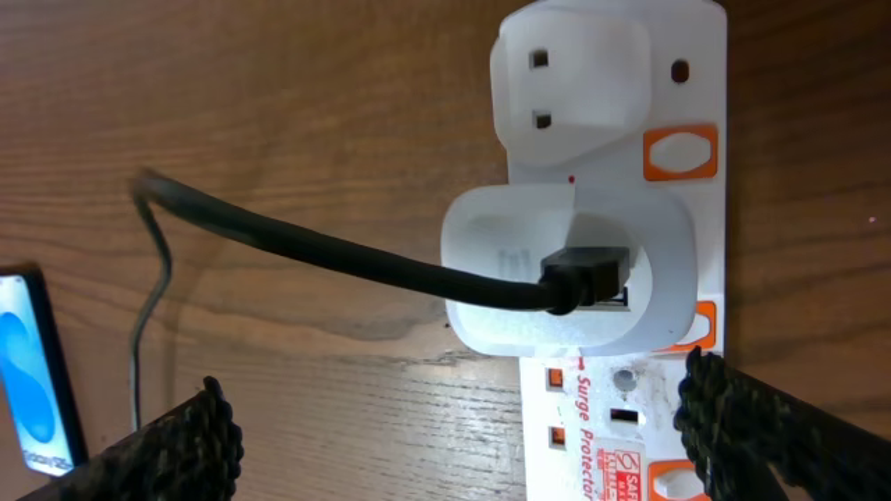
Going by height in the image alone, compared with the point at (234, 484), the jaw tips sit higher.
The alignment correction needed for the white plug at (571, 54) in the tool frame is 1.5 in to the right and 2.7 in up.
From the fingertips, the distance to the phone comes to 14.9 in.
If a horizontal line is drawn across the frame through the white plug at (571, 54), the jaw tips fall below it.
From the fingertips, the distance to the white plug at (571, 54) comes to 4.3 in.
